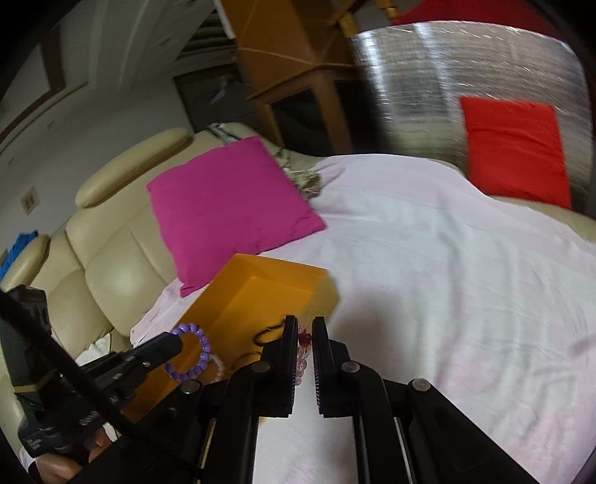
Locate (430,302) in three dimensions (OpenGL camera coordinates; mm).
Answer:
(177, -55, -277)

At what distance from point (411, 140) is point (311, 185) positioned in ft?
1.878

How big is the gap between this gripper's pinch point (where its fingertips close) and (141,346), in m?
0.136

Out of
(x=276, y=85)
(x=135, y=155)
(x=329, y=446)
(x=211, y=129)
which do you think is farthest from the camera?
(x=211, y=129)

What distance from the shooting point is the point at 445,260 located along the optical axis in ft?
1.062

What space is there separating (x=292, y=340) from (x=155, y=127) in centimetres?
449.2

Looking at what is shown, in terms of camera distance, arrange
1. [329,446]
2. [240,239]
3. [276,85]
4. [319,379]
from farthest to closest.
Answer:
[276,85] → [240,239] → [329,446] → [319,379]

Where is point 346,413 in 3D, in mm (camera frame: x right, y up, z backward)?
(16, -55, -68)

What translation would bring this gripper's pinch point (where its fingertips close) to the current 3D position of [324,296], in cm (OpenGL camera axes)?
(2.7, -0.7, -15.6)

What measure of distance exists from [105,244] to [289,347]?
73.2 cm

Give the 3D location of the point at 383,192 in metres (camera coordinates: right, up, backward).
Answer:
(0.202, 0.170, -0.519)

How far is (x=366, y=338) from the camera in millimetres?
272

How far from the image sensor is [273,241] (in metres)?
0.515

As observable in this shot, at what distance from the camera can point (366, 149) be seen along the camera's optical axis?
0.882 meters

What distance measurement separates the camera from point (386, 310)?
0.295 metres

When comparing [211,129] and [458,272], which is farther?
[211,129]

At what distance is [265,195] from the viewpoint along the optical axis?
52.7 cm

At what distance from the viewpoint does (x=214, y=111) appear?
3569 millimetres

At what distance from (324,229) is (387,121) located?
0.670m

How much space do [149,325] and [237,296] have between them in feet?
0.960

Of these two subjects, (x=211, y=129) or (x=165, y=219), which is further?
(x=211, y=129)

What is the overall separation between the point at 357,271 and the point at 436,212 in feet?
0.762

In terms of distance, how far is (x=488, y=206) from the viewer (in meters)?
0.384

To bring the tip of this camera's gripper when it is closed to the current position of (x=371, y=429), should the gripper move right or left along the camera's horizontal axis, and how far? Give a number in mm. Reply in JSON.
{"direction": "right", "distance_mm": 18}

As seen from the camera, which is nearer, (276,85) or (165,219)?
(165,219)

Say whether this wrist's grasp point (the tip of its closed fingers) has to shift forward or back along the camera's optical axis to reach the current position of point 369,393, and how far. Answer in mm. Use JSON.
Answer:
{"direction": "back", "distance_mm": 66}

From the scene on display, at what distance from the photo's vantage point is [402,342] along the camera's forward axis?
24.8cm
